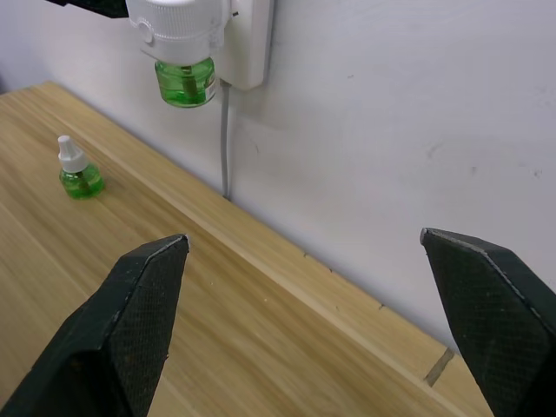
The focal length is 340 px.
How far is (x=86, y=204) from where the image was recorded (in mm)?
420

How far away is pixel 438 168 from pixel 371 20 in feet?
0.394

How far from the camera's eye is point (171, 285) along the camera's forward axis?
0.289 feet

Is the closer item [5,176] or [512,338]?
[512,338]

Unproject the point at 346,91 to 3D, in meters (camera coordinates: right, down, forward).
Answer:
(0.054, -0.093, 0.272)

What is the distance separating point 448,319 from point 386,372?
0.822 feet

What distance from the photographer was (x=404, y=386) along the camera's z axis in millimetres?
294

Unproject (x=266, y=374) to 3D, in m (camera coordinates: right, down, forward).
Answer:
(-0.012, 0.147, 0.294)

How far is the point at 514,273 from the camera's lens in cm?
6.8

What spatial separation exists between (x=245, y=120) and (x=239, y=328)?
212 mm

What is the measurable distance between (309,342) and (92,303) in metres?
0.284

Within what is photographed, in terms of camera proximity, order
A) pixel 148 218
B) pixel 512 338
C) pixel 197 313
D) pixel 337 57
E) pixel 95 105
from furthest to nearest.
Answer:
pixel 95 105 > pixel 148 218 > pixel 197 313 > pixel 337 57 > pixel 512 338

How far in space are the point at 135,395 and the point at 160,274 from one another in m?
0.026

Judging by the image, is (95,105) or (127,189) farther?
(95,105)

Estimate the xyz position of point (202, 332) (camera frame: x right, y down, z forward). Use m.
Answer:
(-0.072, 0.118, 0.318)

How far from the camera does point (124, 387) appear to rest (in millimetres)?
61

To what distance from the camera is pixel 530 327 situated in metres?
0.060

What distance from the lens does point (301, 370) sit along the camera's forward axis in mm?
299

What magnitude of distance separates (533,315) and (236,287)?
316 millimetres

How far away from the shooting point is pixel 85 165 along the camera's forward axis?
0.425 metres

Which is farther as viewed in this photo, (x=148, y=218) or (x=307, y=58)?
(x=148, y=218)

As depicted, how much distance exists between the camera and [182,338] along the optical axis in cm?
31.2

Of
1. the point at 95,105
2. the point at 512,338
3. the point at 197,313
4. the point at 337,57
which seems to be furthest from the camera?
the point at 95,105
